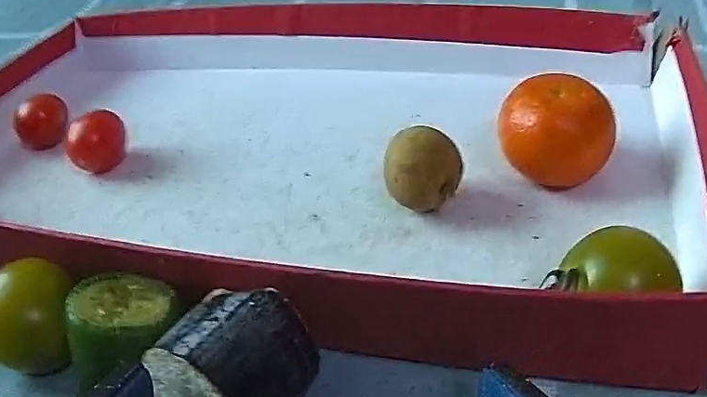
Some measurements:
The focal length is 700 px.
Q: To separate the brown fruit at <424, 165> from the green tomato at <21, 304> by inserting the gripper between them, on which side of the green tomato at <21, 304> does it enter in the image, left or right?
A: right
Q: Making a two-panel strip of the green tomato at <21, 304> and the brown fruit at <424, 165> arranged as they are in the photo, which panel goes on the right, the green tomato at <21, 304> or the brown fruit at <424, 165>?
A: the brown fruit
